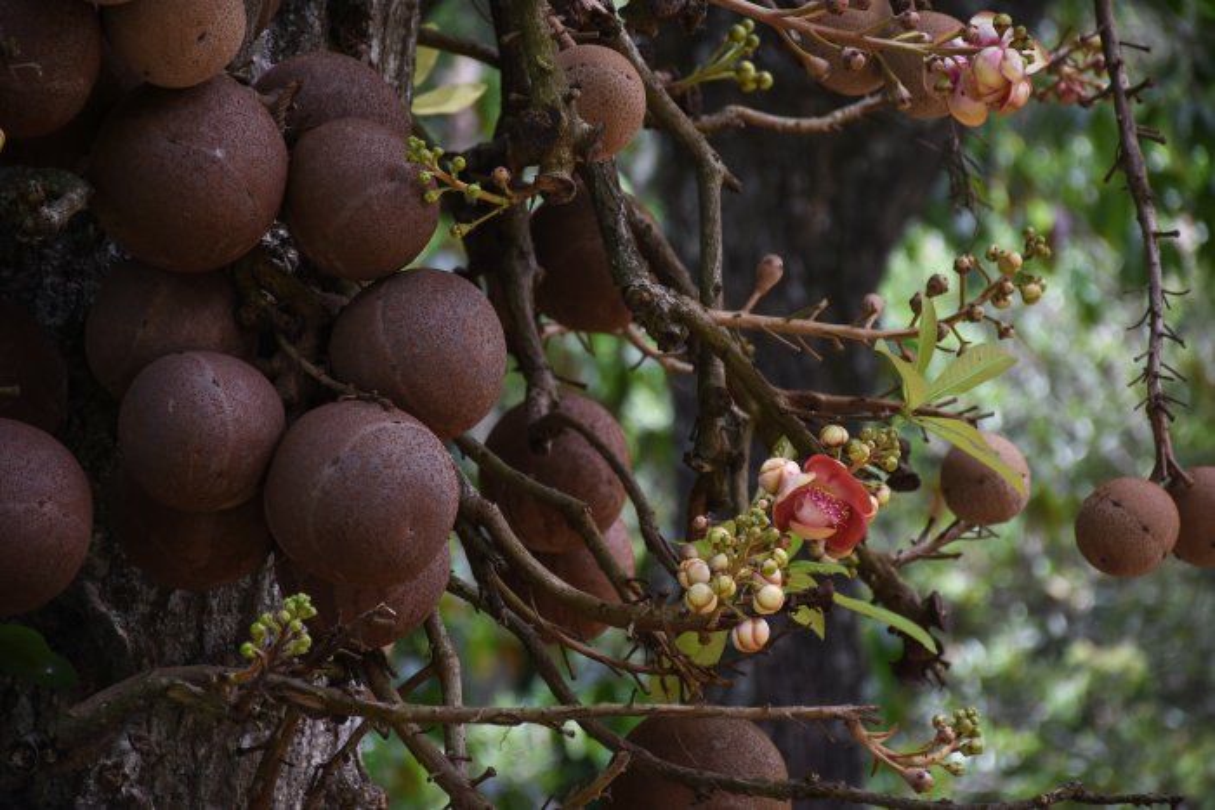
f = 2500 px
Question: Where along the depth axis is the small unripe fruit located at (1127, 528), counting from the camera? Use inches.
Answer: Roughly 99.7 in.

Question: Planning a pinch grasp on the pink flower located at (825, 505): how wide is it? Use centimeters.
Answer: That'd be about 7.7 cm.

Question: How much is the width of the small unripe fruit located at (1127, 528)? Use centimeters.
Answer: Looks like 9.9 cm.

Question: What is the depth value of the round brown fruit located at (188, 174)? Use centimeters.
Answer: Looks like 209.4 cm.

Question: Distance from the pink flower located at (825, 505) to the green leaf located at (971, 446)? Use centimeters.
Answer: approx 22.5 cm

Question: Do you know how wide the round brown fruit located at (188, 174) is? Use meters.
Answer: Something like 0.168 m.

